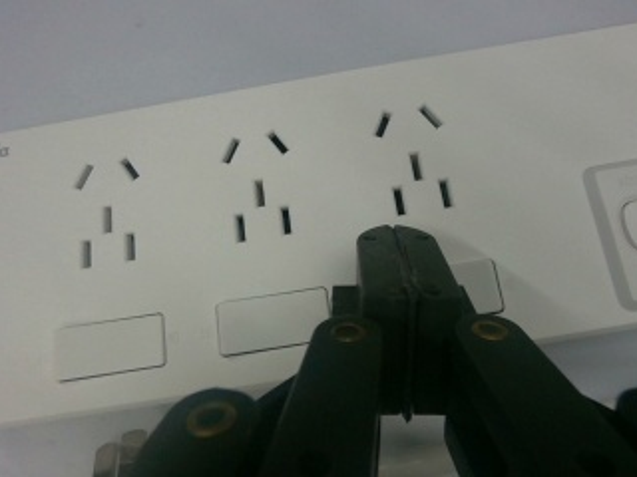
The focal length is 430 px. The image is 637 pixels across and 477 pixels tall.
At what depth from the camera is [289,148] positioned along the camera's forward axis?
12.6cm

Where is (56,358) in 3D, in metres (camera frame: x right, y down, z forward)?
(-0.069, 0.032, 0.121)

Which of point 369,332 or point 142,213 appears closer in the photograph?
point 369,332

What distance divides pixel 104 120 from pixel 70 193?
25 mm

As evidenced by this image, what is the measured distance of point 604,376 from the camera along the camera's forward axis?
120mm

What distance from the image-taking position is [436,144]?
0.120 meters

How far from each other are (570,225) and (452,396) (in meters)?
0.064

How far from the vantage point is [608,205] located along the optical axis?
107 mm

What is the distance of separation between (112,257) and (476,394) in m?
0.104

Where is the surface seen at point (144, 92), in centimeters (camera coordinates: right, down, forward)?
(-6.5, -5.5, 16.8)

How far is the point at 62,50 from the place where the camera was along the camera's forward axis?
0.178m

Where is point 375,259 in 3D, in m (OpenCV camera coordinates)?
(0.011, 0.004, 0.085)

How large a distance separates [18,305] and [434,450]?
12.4cm

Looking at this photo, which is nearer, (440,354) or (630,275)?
(440,354)

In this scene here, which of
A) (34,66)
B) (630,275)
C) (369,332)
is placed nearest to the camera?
(369,332)

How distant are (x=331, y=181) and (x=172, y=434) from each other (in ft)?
0.261

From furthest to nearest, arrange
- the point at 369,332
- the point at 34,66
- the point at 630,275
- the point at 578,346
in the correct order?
the point at 34,66, the point at 578,346, the point at 630,275, the point at 369,332

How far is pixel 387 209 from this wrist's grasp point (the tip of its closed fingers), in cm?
1.5

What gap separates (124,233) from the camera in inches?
4.99

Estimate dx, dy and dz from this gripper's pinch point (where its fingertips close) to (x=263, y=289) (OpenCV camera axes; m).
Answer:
(-0.032, 0.007, 0.006)

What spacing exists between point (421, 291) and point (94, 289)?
94 millimetres

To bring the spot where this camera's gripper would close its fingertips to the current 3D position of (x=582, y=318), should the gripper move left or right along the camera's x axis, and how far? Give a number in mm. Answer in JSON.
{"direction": "right", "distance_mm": 48}

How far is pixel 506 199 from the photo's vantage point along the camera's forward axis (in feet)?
0.371

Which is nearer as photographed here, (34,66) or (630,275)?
(630,275)

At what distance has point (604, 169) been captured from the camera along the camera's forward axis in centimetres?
11.0

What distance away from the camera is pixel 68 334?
12.2cm

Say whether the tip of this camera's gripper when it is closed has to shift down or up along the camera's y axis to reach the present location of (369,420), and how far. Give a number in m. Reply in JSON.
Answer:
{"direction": "down", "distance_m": 0.017}
